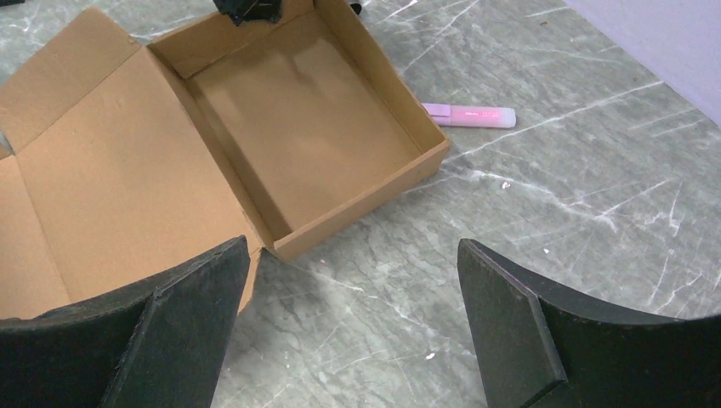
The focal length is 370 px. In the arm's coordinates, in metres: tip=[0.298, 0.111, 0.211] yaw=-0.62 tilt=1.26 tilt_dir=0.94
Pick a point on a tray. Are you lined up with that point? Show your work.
Tray: pixel (307, 119)
Where the gripper would land if it went straight down: (356, 308)
Offset right in the picture ≈ -0.056 m
Offset up in the picture ≈ 0.199 m
Picture right, in the arm's axes = (cos(yaw), sin(yaw)) = (cos(-0.62), sin(-0.62)) = (0.814, -0.581)
Picture up, in the arm's axes = (-sin(yaw), cos(yaw)) = (0.581, 0.814)
Move = offset right * picture right + offset up * picture up = -0.056 * (0.814, -0.581) + 0.199 * (0.581, 0.814) = (0.070, 0.195) m
Goal = tip + move = (0.298, 0.111) + (0.070, 0.195) = (0.368, 0.306) m
Distance to move = sqrt(0.070^2 + 0.195^2) = 0.207 m
Lined up (within 0.02 m)? 0.207 >= 0.02, so no
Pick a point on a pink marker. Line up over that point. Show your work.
Pink marker: pixel (471, 116)
Where the gripper would land if it went straight down: (356, 308)
Offset right in the picture ≈ 0.122 m
Offset up in the picture ≈ 0.200 m
Picture right, in the arm's axes = (cos(yaw), sin(yaw)) = (cos(-0.62), sin(-0.62)) = (0.814, -0.581)
Picture up, in the arm's axes = (-sin(yaw), cos(yaw)) = (0.581, 0.814)
Move = offset right * picture right + offset up * picture up = 0.122 * (0.814, -0.581) + 0.200 * (0.581, 0.814) = (0.216, 0.092) m
Goal = tip + move = (0.298, 0.111) + (0.216, 0.092) = (0.514, 0.203) m
Distance to move = sqrt(0.216^2 + 0.092^2) = 0.235 m
Lined up to begin with (within 0.02 m)? 0.235 >= 0.02, so no
